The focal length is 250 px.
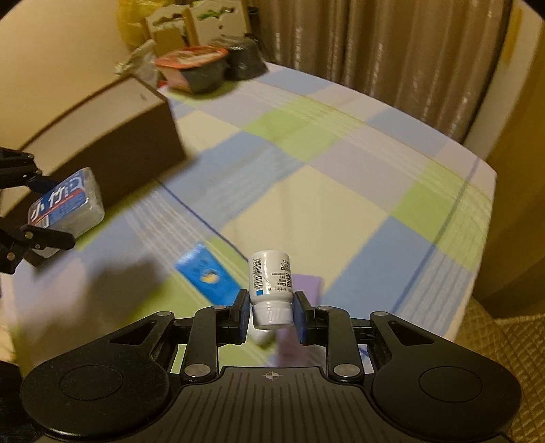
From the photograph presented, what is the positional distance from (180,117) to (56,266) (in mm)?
382

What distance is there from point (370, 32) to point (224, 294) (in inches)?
60.43

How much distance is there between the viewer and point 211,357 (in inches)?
2.45

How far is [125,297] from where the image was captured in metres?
0.272

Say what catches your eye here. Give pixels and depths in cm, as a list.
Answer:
- white bottle (270, 286): 14.0 cm

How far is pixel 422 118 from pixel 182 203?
1421 mm

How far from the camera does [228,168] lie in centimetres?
38.0

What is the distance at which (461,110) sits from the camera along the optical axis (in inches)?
35.65

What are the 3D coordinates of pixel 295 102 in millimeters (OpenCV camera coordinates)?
(56, -275, 477)

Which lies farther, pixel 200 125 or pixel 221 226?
pixel 200 125

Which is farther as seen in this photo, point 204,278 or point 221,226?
point 221,226

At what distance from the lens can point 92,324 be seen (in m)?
0.251

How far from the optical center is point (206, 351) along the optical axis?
0.217 feet

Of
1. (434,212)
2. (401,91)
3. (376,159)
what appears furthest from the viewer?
(401,91)

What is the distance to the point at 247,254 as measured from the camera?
0.981 ft

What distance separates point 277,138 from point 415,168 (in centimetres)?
24.1

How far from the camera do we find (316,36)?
1.219 metres

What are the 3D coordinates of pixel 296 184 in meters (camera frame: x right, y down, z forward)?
(0.038, -0.070, 0.353)
